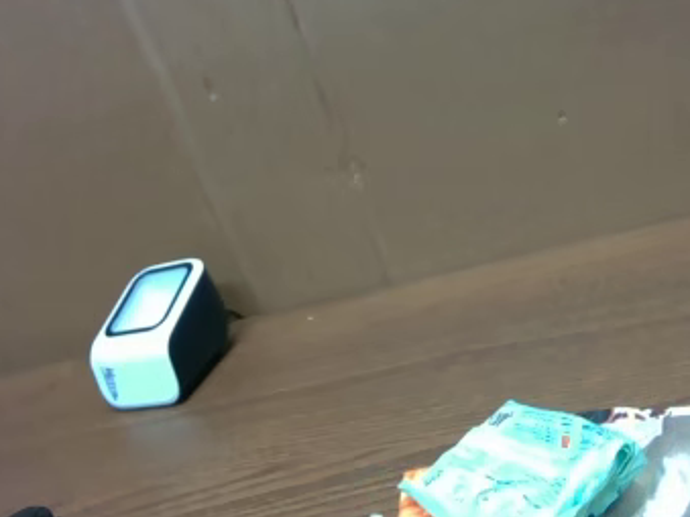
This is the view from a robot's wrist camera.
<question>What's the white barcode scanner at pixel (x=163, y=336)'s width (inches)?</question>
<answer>5.6</answer>
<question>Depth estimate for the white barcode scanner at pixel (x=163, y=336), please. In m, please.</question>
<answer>0.555</answer>
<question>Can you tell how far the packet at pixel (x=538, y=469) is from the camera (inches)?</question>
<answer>11.3</answer>
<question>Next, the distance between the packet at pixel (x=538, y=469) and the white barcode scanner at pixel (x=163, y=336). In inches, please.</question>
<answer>14.9</answer>
